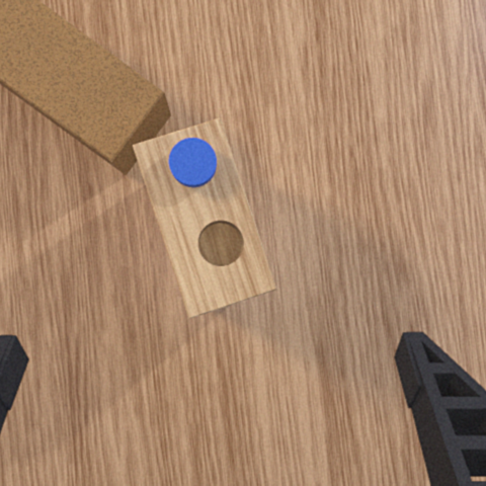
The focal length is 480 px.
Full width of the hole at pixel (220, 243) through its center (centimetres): 1.7
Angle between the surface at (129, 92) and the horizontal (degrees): 0
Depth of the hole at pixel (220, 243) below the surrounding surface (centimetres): 1.5
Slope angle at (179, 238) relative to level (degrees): 0
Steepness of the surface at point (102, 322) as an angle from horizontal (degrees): 0
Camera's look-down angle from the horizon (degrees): 86
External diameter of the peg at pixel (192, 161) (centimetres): 1.7
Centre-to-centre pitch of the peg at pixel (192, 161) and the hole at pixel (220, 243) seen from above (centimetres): 3.1
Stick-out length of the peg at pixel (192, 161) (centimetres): 0.7
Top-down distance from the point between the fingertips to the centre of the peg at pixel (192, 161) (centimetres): 6.0
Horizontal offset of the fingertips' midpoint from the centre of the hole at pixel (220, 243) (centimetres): 3.1
